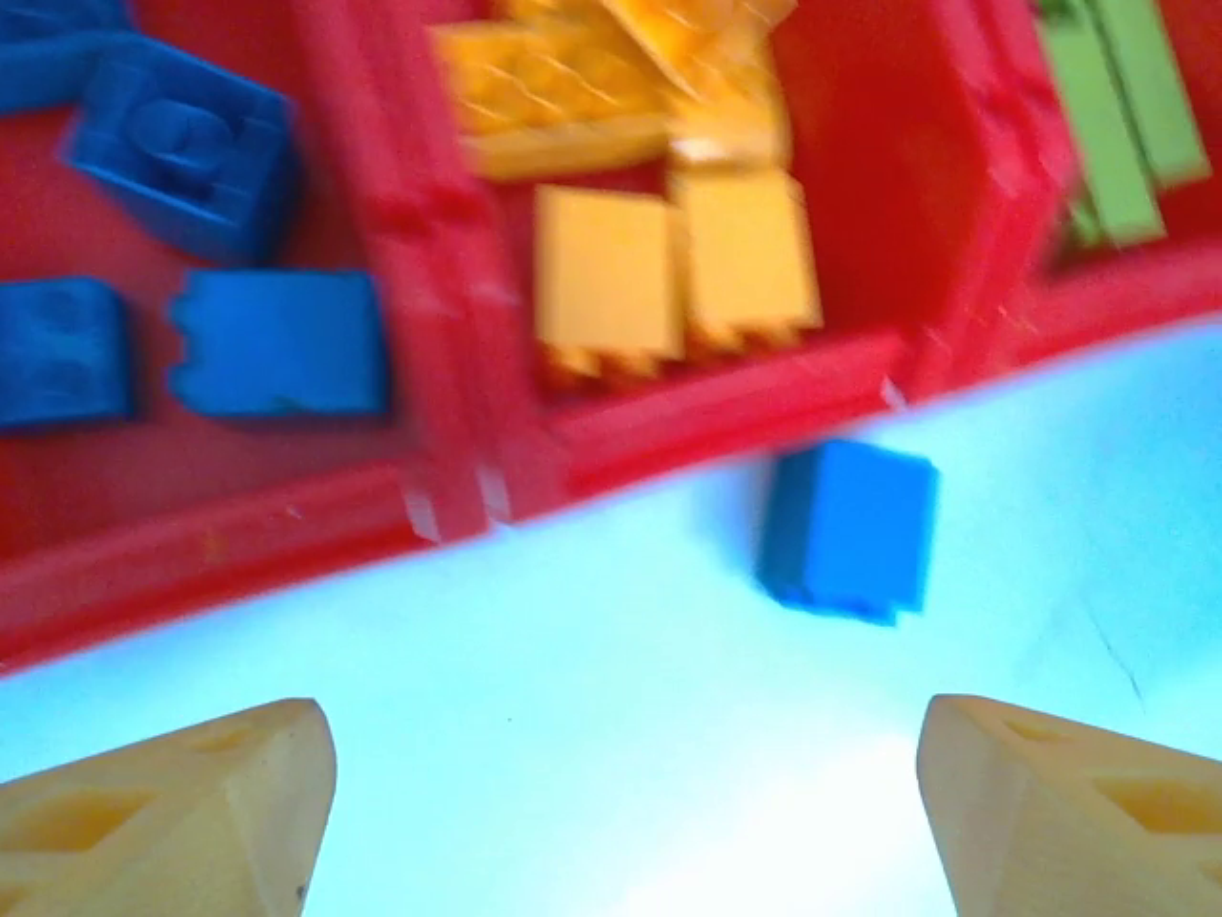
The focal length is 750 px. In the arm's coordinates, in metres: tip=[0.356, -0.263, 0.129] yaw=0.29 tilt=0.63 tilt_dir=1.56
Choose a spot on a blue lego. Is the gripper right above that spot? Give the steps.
Blue lego: at (184, 142)
Where the gripper would land: (537, 649)
Gap right in the picture ~ -0.083 m
Gap up in the picture ~ 0.116 m
Picture right, in the arm's axes = (cos(yaw), sin(yaw)) = (cos(0.29), sin(0.29)) = (0.958, 0.286)
Picture up, in the arm's axes = (-sin(yaw), cos(yaw)) = (-0.286, 0.958)
Move = gap right * picture right + gap up * picture up = -0.083 * (0.958, 0.286) + 0.116 * (-0.286, 0.958) = (-0.113, 0.087) m
Goal = tip + move = (0.356, -0.263) + (-0.113, 0.087) = (0.243, -0.176) m
Distance to move = sqrt((-0.113)**2 + 0.087**2) = 0.143 m
Lined up (within 0.02 m)? 0.143 >= 0.02, so no
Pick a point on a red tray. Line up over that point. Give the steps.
Red tray: at (90, 514)
Where the gripper would land: (537, 649)
Gap right in the picture ~ -0.110 m
Gap up in the picture ~ 0.035 m
Picture right, in the arm's axes = (cos(yaw), sin(yaw)) = (cos(0.29), sin(0.29)) = (0.958, 0.286)
Picture up, in the arm's axes = (-sin(yaw), cos(yaw)) = (-0.286, 0.958)
Move = gap right * picture right + gap up * picture up = -0.110 * (0.958, 0.286) + 0.035 * (-0.286, 0.958) = (-0.115, 0.002) m
Goal = tip + move = (0.356, -0.263) + (-0.115, 0.002) = (0.241, -0.261) m
Distance to move = sqrt((-0.115)**2 + 0.002**2) = 0.115 m
Lined up already (within 0.02 m)? 0.115 >= 0.02, so no
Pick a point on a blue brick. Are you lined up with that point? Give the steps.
Blue brick: at (281, 342)
Where the gripper would land: (537, 649)
Gap right in the picture ~ -0.059 m
Gap up in the picture ~ 0.070 m
Picture right, in the arm's axes = (cos(yaw), sin(yaw)) = (cos(0.29), sin(0.29)) = (0.958, 0.286)
Picture up, in the arm's axes = (-sin(yaw), cos(yaw)) = (-0.286, 0.958)
Move = gap right * picture right + gap up * picture up = -0.059 * (0.958, 0.286) + 0.070 * (-0.286, 0.958) = (-0.077, 0.050) m
Goal = tip + move = (0.356, -0.263) + (-0.077, 0.050) = (0.279, -0.213) m
Distance to move = sqrt((-0.077)**2 + 0.050**2) = 0.092 m
Lined up (within 0.02 m)? 0.092 >= 0.02, so no
